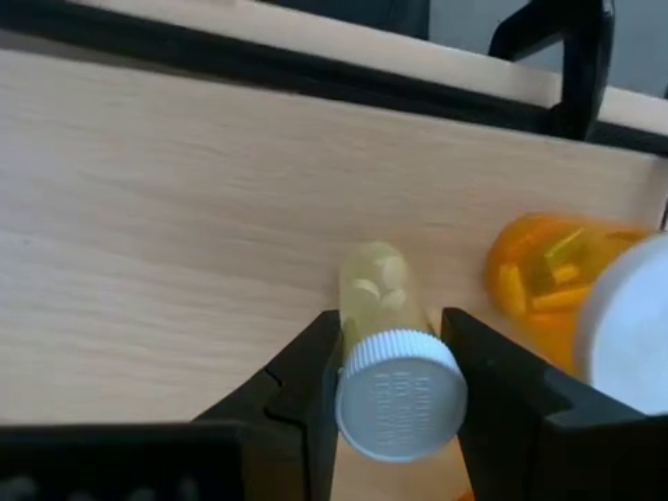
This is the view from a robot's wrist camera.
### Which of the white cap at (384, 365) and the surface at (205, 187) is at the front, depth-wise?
white cap at (384, 365)

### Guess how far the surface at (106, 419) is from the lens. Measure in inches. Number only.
5.9

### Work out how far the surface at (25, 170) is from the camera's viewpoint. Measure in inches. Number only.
5.3

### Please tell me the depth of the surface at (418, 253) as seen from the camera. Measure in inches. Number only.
5.6

